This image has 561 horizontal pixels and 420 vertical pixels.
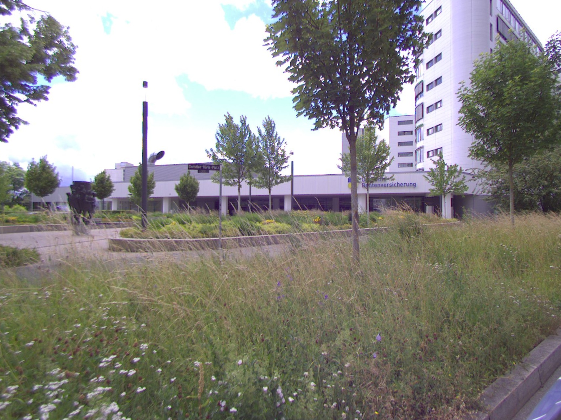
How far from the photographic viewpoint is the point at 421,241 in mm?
7957

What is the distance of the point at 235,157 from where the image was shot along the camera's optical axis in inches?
800

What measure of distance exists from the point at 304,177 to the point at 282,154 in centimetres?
2272

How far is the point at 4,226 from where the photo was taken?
77.2 ft

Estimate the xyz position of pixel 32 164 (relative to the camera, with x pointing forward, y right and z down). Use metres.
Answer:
(31.47, -21.93, -3.88)

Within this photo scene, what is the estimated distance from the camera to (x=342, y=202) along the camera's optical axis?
6011 cm

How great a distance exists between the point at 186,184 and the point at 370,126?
3825 cm

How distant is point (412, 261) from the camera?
23.1 feet

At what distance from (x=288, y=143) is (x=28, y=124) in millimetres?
14591

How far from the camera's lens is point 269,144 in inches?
917

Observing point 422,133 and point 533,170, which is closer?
point 533,170

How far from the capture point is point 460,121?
39.7ft

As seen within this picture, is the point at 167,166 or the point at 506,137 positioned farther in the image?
the point at 167,166

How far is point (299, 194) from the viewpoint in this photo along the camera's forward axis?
47640 millimetres

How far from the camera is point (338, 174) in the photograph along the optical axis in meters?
43.5

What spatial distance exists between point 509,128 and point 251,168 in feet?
44.6

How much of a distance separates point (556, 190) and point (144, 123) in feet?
63.2

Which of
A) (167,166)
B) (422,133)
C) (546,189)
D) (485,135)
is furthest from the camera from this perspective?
(167,166)

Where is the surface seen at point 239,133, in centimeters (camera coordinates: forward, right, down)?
(2084, -246, -442)

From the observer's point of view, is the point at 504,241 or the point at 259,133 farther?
the point at 259,133

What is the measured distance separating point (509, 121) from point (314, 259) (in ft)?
27.5

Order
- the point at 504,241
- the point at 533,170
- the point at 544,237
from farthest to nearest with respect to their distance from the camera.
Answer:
the point at 533,170 > the point at 544,237 > the point at 504,241

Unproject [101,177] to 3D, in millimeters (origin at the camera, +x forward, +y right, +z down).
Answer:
(37118, -18810, -3252)
